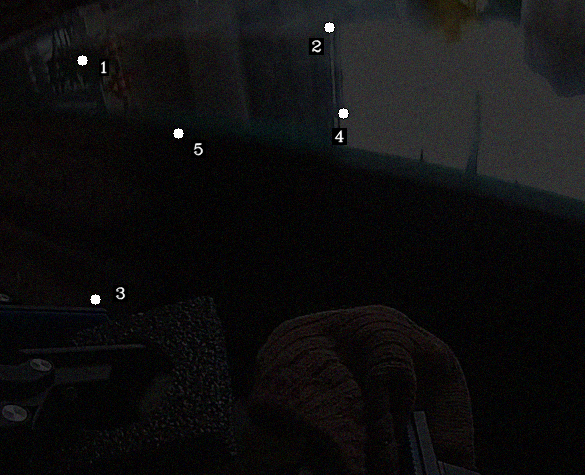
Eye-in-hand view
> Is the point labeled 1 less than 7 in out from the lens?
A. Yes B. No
B
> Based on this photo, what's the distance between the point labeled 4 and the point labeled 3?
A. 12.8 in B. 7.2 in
A
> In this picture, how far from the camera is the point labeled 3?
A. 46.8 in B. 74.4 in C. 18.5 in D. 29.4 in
C
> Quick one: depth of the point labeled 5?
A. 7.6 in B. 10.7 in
B
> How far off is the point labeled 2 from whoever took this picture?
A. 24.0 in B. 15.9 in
B
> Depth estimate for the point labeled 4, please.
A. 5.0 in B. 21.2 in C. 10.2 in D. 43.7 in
C
